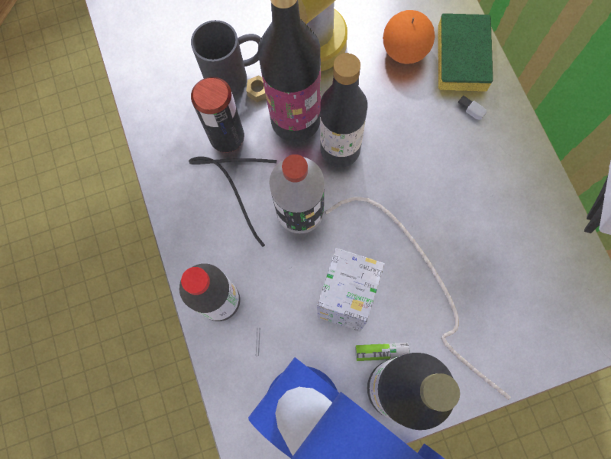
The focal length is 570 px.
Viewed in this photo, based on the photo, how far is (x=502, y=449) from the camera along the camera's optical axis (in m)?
1.34

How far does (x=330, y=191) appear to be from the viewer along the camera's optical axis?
0.83 meters

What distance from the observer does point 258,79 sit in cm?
86.5

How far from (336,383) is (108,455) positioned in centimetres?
85.1

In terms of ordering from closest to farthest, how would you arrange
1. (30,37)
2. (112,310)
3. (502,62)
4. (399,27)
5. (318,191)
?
(318,191), (399,27), (502,62), (112,310), (30,37)

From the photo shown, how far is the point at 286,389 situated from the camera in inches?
22.74

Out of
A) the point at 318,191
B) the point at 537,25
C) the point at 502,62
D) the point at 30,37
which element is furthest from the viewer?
the point at 30,37

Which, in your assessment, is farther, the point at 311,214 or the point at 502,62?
the point at 502,62

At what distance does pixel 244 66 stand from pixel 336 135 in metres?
0.22

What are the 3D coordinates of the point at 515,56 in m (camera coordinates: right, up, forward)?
(0.465, 0.384, 1.262)

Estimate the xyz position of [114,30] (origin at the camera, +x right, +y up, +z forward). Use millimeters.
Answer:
(-306, 320, 914)

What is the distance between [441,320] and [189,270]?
0.35 metres

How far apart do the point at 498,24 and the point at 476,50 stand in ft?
1.67

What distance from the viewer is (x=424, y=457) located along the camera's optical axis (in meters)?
0.60

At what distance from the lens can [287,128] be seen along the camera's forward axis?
0.81 m

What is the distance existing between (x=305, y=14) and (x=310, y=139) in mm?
185

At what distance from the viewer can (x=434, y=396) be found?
1.530 feet

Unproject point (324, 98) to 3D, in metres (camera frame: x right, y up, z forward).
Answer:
(0.024, 0.162, 0.702)

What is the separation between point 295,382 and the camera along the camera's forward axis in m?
0.58

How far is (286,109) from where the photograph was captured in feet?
2.48

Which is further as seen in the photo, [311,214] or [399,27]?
[399,27]

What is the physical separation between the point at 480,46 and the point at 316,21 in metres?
0.26
